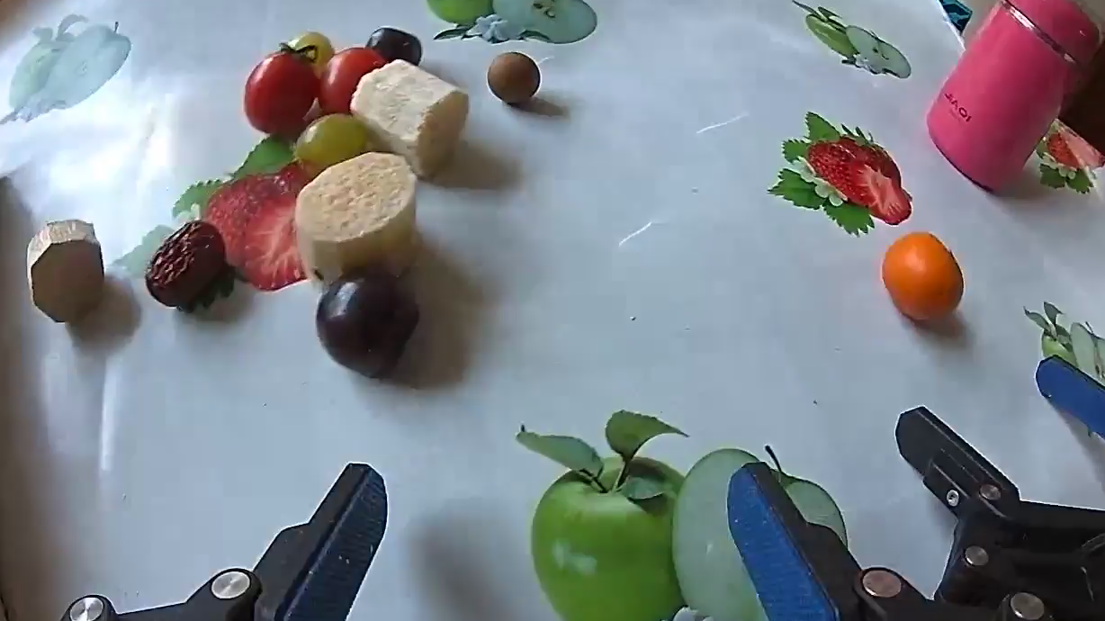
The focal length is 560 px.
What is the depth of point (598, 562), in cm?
12.7
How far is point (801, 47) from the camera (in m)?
0.294
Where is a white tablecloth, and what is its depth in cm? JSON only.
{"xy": [656, 292], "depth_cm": 17.7}
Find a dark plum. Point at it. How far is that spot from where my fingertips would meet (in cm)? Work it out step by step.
Where the fingertips would meet: at (554, 469), depth ≈ 13.1 cm
Dark plum: at (365, 324), depth ≈ 13.9 cm
Forward = object depth − fingertip depth = 13.9 − 13.1 = 0.8 cm
Right of the fingertips ≈ -4.9 cm
Down from the fingertips ≈ -3.5 cm
Straight-line distance = √(forward² + right² + down²) = √(0.8² + (-4.9)² + (-3.5)²) = 6.1 cm
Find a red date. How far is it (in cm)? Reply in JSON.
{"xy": [185, 263], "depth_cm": 14.2}
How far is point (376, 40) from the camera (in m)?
0.197
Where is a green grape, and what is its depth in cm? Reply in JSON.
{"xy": [329, 139], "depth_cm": 17.2}
